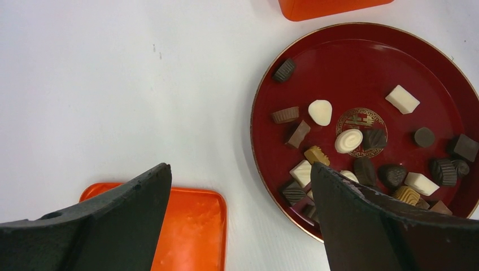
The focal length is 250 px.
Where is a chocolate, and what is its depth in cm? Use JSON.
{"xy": [303, 129], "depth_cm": 30.7}
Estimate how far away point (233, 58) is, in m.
0.35
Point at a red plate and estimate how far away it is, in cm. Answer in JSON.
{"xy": [356, 58], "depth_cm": 34.8}
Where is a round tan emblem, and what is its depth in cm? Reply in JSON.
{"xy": [361, 118], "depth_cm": 32.9}
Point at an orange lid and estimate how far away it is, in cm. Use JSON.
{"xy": [192, 242], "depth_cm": 29.9}
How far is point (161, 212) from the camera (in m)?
0.13
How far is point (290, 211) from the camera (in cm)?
29.2
